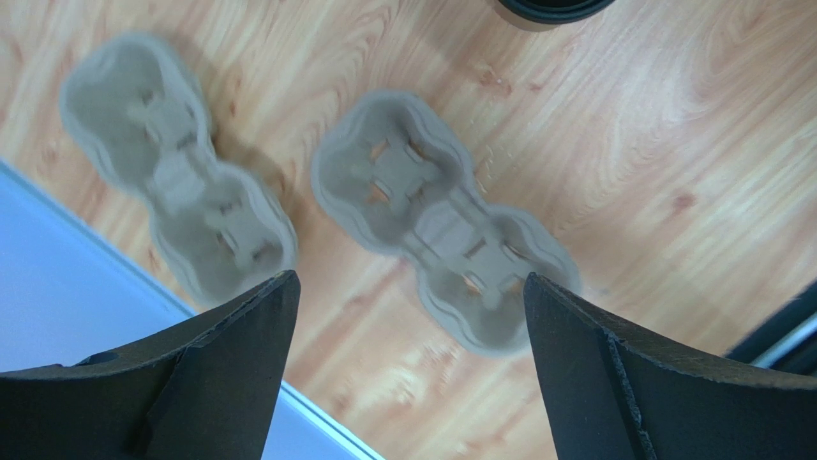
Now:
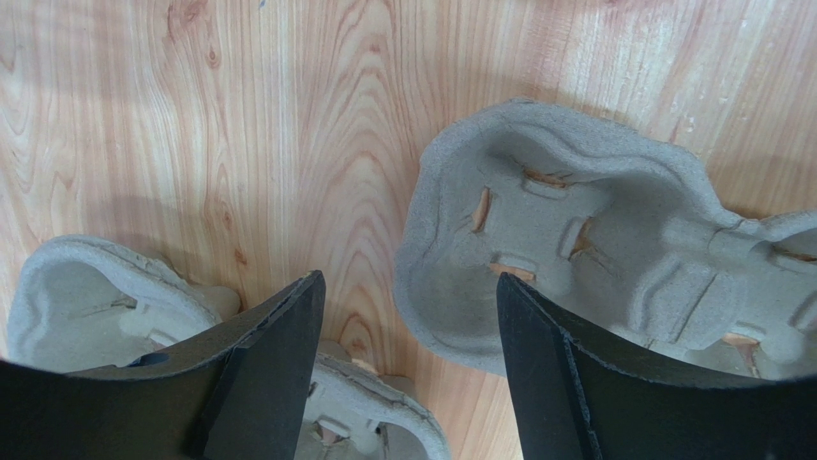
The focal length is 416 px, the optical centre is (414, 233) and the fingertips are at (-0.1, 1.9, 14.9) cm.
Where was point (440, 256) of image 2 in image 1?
[345, 151]
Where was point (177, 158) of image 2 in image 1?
[230, 34]
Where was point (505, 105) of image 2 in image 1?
[408, 93]
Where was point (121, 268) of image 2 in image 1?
[174, 67]
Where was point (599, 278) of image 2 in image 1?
[416, 208]
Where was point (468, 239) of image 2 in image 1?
[364, 162]
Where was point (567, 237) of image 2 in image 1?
[413, 186]
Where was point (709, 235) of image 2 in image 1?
[468, 202]
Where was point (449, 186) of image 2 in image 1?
[365, 117]
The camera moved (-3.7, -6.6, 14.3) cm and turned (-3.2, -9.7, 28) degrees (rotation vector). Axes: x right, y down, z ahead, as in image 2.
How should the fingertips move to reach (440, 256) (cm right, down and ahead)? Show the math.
In image 1: (345, 151)
Lens distortion: small
With the camera's turn undone = (345, 151) rotated by (3.2, 9.7, -28) degrees = (377, 154)
Shift in y = 154 - 256 = -102 px
Pixels from centre = 154 - 233 = -79 px
Depth = (focal length × move down - pixels from centre × move ahead) / shift = (416 × (-6.6) - (-79) × 14.3) / (-102) = (-2745.6 - (-1129.7)) / (-102) = -1615.9 / (-102) = 15.8 cm
Right of the camera = (x - centre x) × depth / focal length = (440 - 414) × 15.8 / 416 = 1.0 cm
Down from the camera = (y - centre y) × depth / focal length = (256 - 233) × 15.8 / 416 = 0.9 cm
Offset = (right, down, depth) - fingertips = (1.0, 0.9, 15.8) - (-0.1, 1.9, 14.9) = (1.1, -1.0, 0.9) cm
Between the fingers? maybe
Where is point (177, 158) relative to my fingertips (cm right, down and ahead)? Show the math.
In image 1: (230, 34)
Lens distortion: small
With the camera's turn undone = (230, 34) rotated by (3.2, 9.7, -28) degrees = (232, 110)
Shift in x = 232 - 177 = 55 px
Pixels from centre = 232 - 414 = -182 px
Depth = (focal length × move right - pixels from centre × move ahead) / shift = (416 × (-3.7) - (-182) × 14.3) / 55 = (-1539.2 - (-2602.6)) / 55 = 1063.4 / 55 = 19.3 cm
Right of the camera = (x - centre x) × depth / focal length = (177 - 414) × 19.3 / 416 = -11.0 cm
Down from the camera = (y - centre y) × depth / focal length = (158 - 233) × 19.3 / 416 = -3.5 cm
Offset = (right, down, depth) - fingertips = (-11.0, -3.5, 19.3) - (-0.1, 1.9, 14.9) = (-10.9, -5.4, 4.4) cm
Between the fingers? no
